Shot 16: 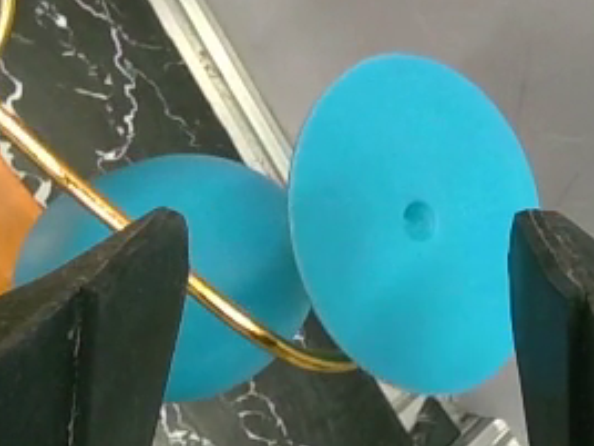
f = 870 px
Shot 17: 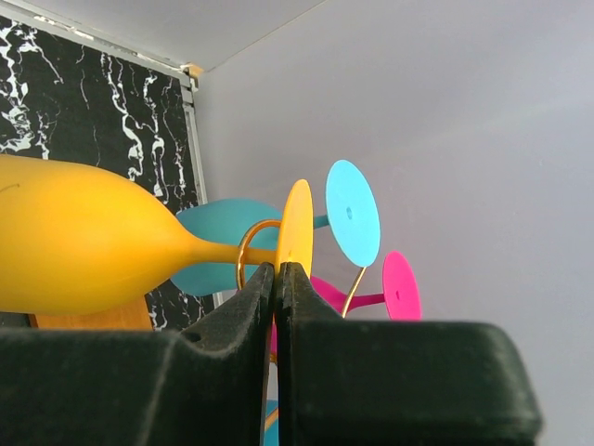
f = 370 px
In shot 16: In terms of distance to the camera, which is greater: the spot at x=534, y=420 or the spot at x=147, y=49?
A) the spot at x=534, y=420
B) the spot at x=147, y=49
B)
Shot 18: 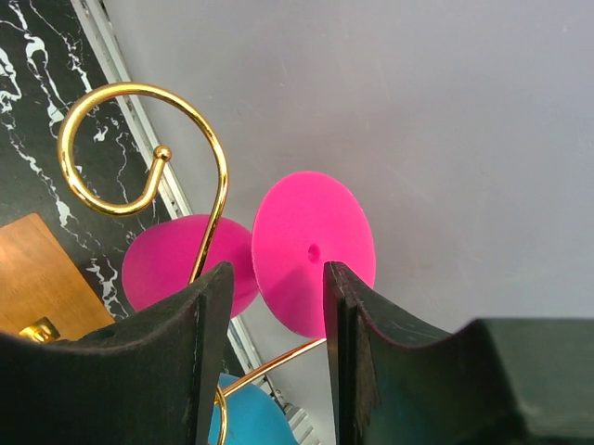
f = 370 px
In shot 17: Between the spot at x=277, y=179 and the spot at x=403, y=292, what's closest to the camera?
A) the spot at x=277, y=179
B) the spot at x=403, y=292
B)
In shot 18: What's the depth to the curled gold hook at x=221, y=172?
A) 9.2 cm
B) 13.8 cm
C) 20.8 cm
B)
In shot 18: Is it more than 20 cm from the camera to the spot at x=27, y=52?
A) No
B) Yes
B)
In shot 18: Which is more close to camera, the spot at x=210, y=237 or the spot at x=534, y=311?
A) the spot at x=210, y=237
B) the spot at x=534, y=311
A)
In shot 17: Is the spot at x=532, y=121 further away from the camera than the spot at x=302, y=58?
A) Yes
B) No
B)
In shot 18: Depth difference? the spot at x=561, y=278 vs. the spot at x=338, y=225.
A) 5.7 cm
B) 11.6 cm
A)
